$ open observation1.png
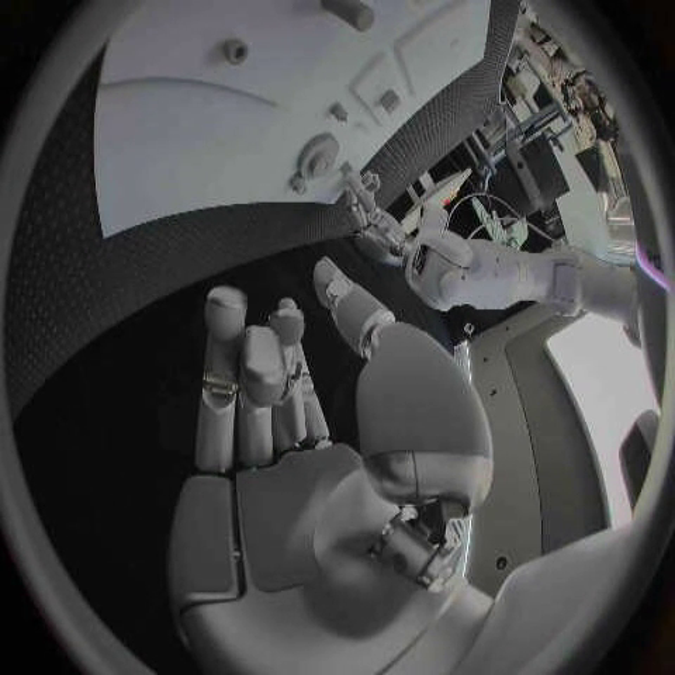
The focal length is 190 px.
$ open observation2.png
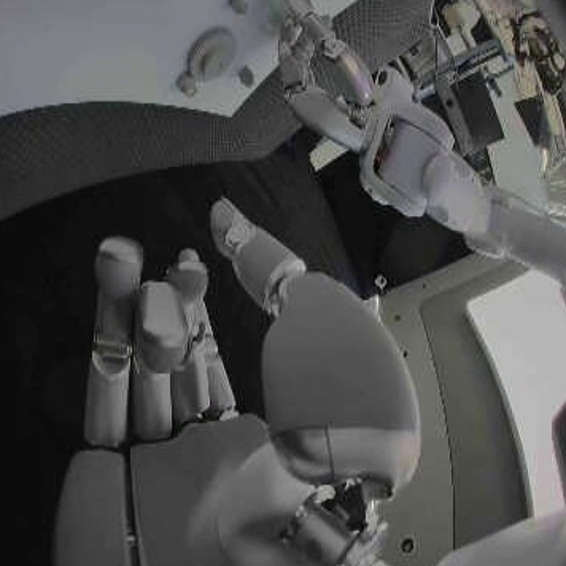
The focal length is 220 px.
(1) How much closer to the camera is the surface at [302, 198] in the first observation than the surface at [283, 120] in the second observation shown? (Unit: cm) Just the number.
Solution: 26.2
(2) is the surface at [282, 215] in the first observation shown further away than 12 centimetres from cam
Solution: yes
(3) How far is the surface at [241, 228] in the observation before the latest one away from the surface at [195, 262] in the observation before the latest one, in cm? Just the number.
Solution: 7.9
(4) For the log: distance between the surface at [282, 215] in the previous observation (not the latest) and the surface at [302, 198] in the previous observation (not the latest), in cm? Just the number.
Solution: 4.3
